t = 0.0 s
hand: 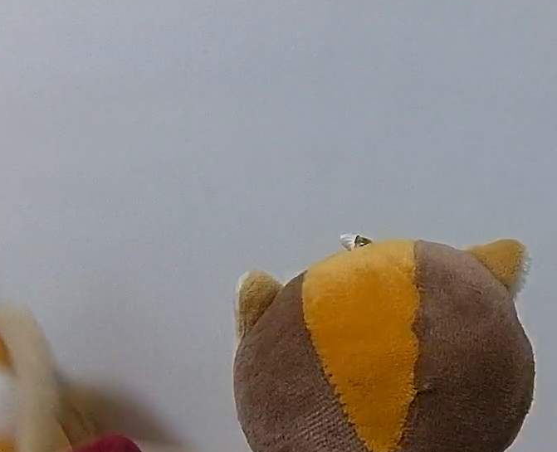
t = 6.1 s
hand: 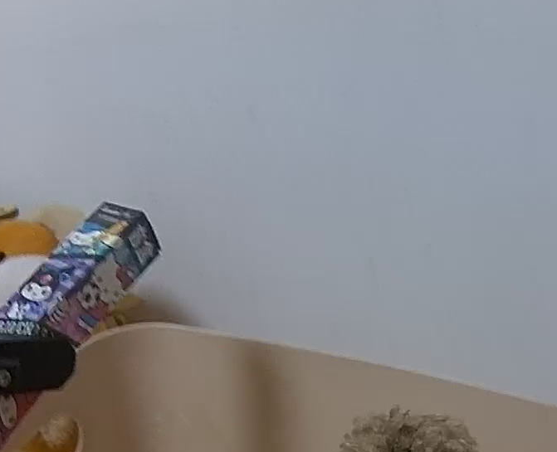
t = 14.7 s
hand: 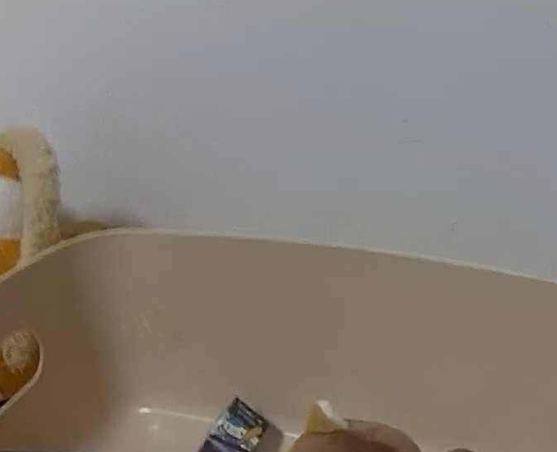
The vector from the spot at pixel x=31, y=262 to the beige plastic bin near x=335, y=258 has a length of 6.3 inches.
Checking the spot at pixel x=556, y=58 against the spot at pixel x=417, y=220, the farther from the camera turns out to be the spot at pixel x=417, y=220.
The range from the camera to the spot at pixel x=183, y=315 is 13.6 inches.
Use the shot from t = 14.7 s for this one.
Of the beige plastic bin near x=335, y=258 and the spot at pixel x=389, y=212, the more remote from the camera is the spot at pixel x=389, y=212.
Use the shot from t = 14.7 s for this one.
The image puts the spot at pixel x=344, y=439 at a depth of 9.2 inches.
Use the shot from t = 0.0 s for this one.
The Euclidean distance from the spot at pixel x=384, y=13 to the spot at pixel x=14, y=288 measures 14.6 inches.
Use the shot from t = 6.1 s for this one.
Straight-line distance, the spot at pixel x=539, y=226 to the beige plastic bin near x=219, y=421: 9.2 inches.
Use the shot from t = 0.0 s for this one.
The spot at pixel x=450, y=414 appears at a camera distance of 3.7 inches.
